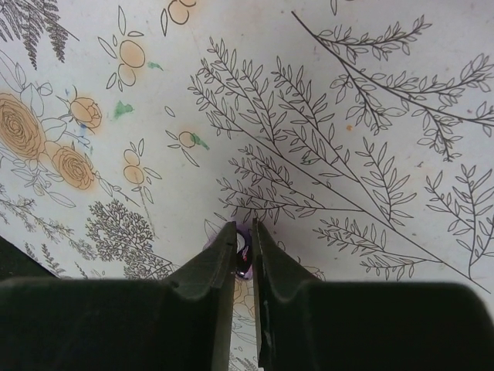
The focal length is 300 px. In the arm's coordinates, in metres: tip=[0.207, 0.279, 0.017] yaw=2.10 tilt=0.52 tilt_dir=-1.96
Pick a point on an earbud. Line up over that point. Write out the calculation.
Earbud: at (244, 255)
Where the gripper would land: (247, 223)
Error right in the picture ≈ 0.001 m
Error up in the picture ≈ -0.017 m
Picture right, in the arm's axes = (cos(yaw), sin(yaw)) = (cos(2.10), sin(2.10)) = (-0.505, 0.863)
Picture up, in the arm's axes = (-sin(yaw), cos(yaw)) = (-0.863, -0.505)
Move = error right × picture right + error up × picture up = 0.001 × (-0.505, 0.863) + (-0.017) × (-0.863, -0.505) = (0.014, 0.009) m
Target = tip + move = (0.207, 0.279) + (0.014, 0.009) = (0.221, 0.288) m
Distance to move = √(0.014² + 0.009²) = 0.017 m
Already lined up (within 0.02 m)? 0.017 < 0.02, so yes
